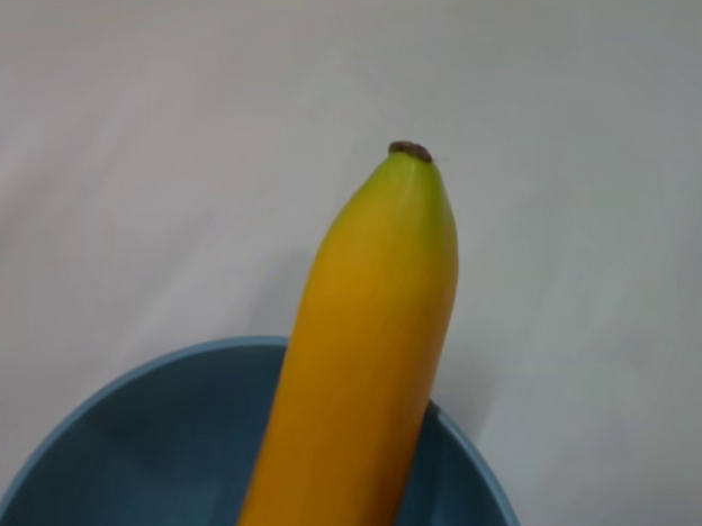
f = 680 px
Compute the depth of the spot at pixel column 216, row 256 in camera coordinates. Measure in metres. It's about 0.288 metres away.
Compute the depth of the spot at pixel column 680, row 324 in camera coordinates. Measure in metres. It's about 0.252 metres away.
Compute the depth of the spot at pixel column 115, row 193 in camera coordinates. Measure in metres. It's about 0.306 metres away.
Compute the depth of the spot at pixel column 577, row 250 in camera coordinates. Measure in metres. It's about 0.267 metres away.
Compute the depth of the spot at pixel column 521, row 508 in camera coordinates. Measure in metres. It's about 0.234 metres away.
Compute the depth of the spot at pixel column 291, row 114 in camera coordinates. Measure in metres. It's about 0.308 metres away.
